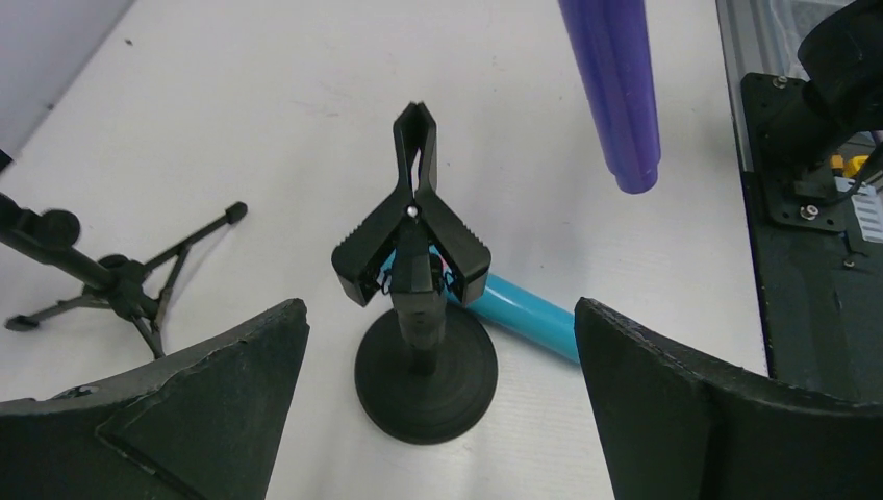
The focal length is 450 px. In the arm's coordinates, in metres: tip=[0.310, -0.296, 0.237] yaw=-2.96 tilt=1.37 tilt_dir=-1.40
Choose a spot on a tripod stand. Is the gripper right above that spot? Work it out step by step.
Tripod stand: pixel (41, 236)
Going straight down, the gripper lands at: (443, 310)
Error right in the picture ≈ -0.207 m
Error up in the picture ≈ 0.059 m
Picture right, in the arm's axes = (cos(yaw), sin(yaw)) = (cos(-2.96), sin(-2.96)) = (-0.984, -0.181)
Picture up, in the arm's axes = (-sin(yaw), cos(yaw)) = (0.181, -0.984)
Move = error right × picture right + error up × picture up = -0.207 × (-0.984, -0.181) + 0.059 × (0.181, -0.984) = (0.214, -0.021) m
Target = tip + move = (0.310, -0.296) + (0.214, -0.021) = (0.524, -0.317) m
Length of the move = √(0.214² + (-0.021)²) = 0.215 m
Lined up (within 0.02 m)? 0.215 ≥ 0.02, so no
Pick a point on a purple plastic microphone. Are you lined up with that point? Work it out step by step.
Purple plastic microphone: pixel (605, 23)
Going straight down, the gripper lands at: (443, 310)
Error right in the picture ≈ 0.064 m
Error up in the picture ≈ 0.112 m
Picture right, in the arm's axes = (cos(yaw), sin(yaw)) = (cos(-2.96), sin(-2.96)) = (-0.984, -0.181)
Picture up, in the arm's axes = (-sin(yaw), cos(yaw)) = (0.181, -0.984)
Move = error right × picture right + error up × picture up = 0.064 × (-0.984, -0.181) + 0.112 × (0.181, -0.984) = (-0.043, -0.122) m
Target = tip + move = (0.310, -0.296) + (-0.043, -0.122) = (0.267, -0.418) m
Length of the move = √((-0.043)² + (-0.122)²) = 0.129 m
Lined up (within 0.02 m)? 0.129 ≥ 0.02, so no
